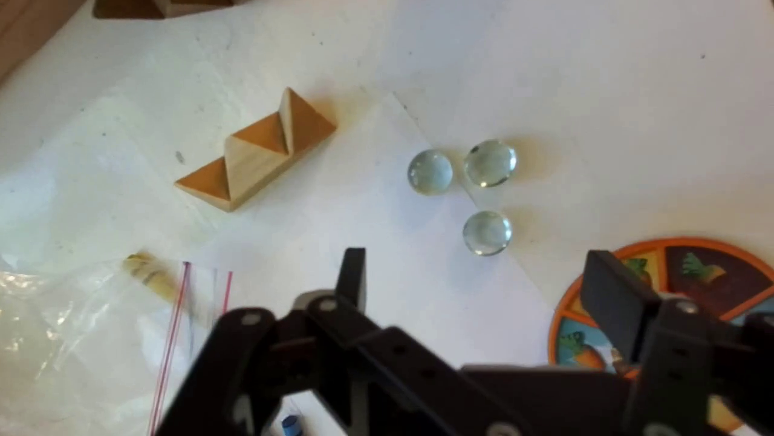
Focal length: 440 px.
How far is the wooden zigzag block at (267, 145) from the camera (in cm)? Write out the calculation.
True size ≈ 5.9 cm
Endpoints: (203, 199), (314, 107)
Apparent size = √((314 − 203)² + (199 − 107)²) = 144 px
Depth = focal length × true size ÷ apparent size = 440 × 5.9 ÷ 144 = 18.0 cm
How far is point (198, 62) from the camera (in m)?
0.184
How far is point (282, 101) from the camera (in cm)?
16.8
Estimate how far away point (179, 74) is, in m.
0.186
